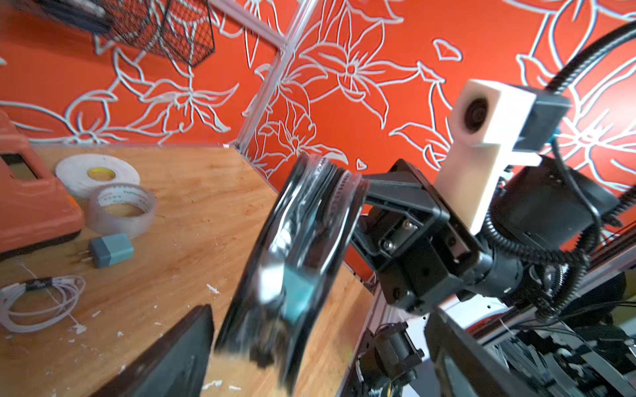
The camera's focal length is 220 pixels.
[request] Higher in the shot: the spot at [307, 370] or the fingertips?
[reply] The fingertips are higher in the shot.
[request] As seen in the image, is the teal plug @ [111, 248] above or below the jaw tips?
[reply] The teal plug @ [111, 248] appears above the jaw tips in the image.
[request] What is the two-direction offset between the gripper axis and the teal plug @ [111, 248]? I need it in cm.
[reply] Move the gripper 33.5 cm left and 14.7 cm down.
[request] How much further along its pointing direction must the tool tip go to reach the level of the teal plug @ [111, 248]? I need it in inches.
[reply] 8.5 in.
